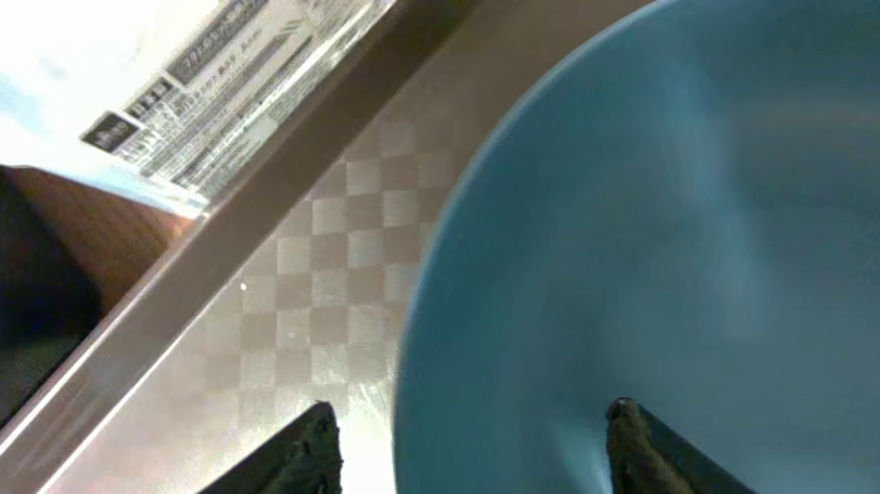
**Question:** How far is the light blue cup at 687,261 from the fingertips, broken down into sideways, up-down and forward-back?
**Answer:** 6.4 cm to the right, then 1.5 cm up, then 5.6 cm forward

